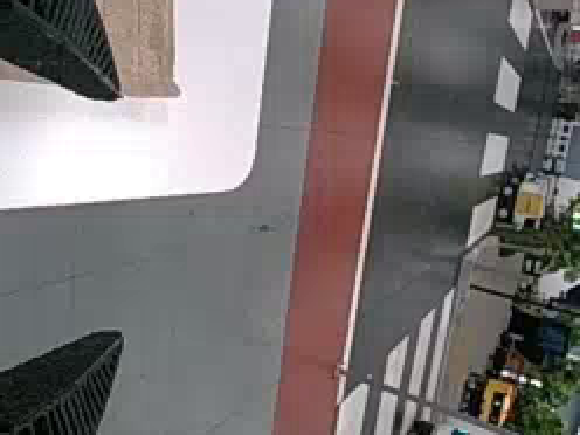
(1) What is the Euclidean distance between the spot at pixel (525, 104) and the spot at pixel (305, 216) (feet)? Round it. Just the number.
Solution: 25
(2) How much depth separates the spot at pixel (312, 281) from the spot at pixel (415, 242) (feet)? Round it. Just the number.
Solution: 5
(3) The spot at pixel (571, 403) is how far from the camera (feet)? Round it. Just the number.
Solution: 43
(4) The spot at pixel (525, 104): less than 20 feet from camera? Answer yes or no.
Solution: no
